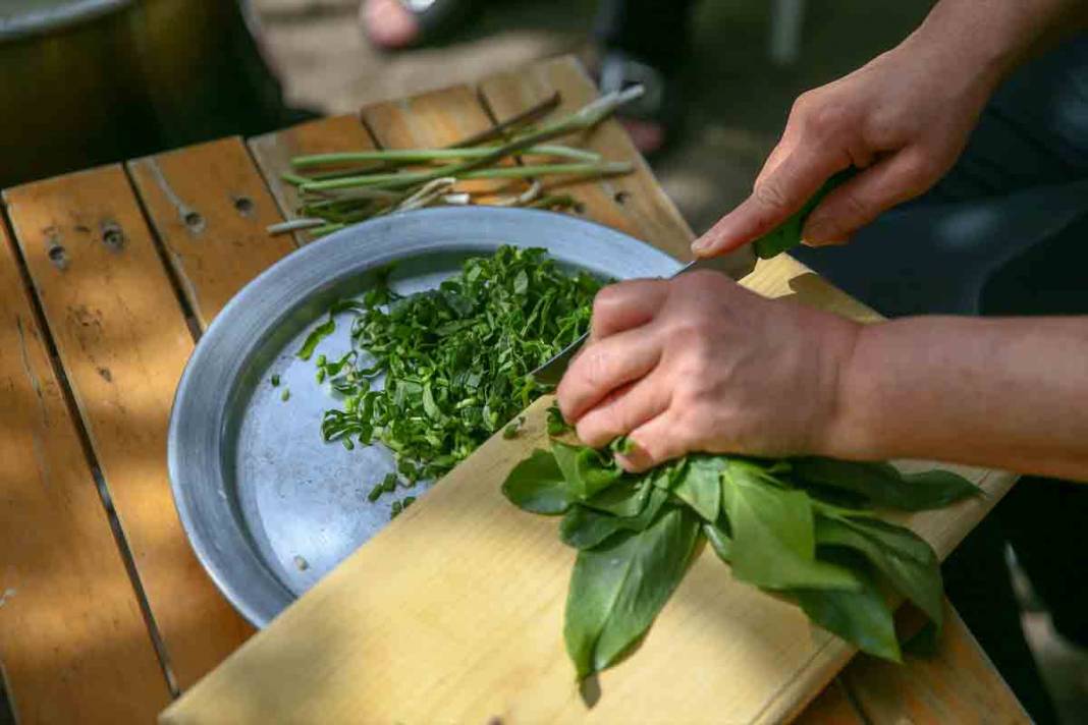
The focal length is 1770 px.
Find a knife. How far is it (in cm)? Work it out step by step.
Location: (758, 245)
Edge pixels: (533, 376), (853, 174)
Size in the image = √((853 − 533)² + (376 − 174)²) = 378 px
Actual size ≈ 23.0 cm
Depth = focal length × actual size ÷ size in the image = 1770 × 23.0 ÷ 378 = 107.7 cm
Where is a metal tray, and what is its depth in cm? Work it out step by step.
Location: (273, 441)
Edge pixels: (191, 542), (495, 211)
Size in the image = √((495 − 191)² + (542 − 211)²) = 449 px
Actual size ≈ 27.5 cm
Depth = focal length × actual size ÷ size in the image = 1770 × 27.5 ÷ 449 = 108.4 cm
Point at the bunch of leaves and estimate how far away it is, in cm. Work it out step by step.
Location: (745, 528)
Edge pixels: (506, 496), (930, 548)
Size in the image = √((930 − 506)² + (548 − 496)²) = 427 px
Actual size ≈ 23.2 cm
Depth = focal length × actual size ÷ size in the image = 1770 × 23.2 ÷ 427 = 96.2 cm
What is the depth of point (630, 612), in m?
0.945
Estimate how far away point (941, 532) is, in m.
0.987
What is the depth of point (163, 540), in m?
1.067
